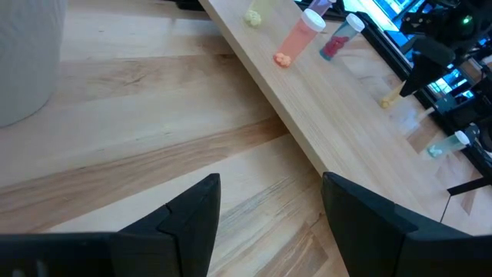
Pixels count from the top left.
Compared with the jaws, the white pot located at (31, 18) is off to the left.
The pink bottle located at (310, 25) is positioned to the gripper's right.
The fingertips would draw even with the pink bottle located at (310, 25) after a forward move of 17.9 cm.
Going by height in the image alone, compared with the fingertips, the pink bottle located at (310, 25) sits higher.
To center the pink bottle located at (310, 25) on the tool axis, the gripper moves 5.2 cm right and 7.9 cm up.
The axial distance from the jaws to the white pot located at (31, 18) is 4.6 cm.
